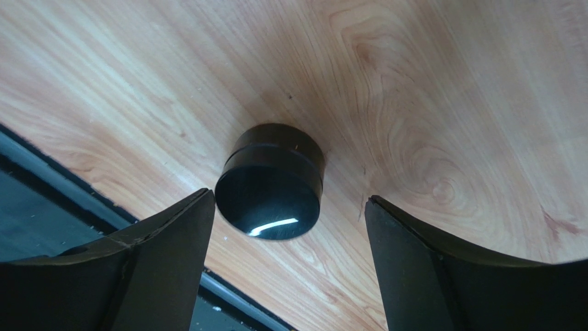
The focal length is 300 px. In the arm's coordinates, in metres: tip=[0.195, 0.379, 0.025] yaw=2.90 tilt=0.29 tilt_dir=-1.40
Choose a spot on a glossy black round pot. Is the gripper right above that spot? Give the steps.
Glossy black round pot: at (272, 183)
Where the gripper would land: (288, 198)
Offset right in the image ~ -0.003 m
Offset up in the image ~ 0.026 m
Image right, in the arm's axes = (cos(yaw), sin(yaw)) = (cos(2.90), sin(2.90)) = (-0.971, 0.239)
Image up, in the arm's axes = (-sin(yaw), cos(yaw)) = (-0.239, -0.971)
Move = offset right * image right + offset up * image up = -0.003 * (-0.971, 0.239) + 0.026 * (-0.239, -0.971) = (-0.003, -0.026) m
Target = tip + move = (0.195, 0.379) + (-0.003, -0.026) = (0.192, 0.353) m
Length of the move = sqrt((-0.003)**2 + (-0.026)**2) = 0.026 m
Lined up (within 0.02 m)? 0.026 >= 0.02, so no
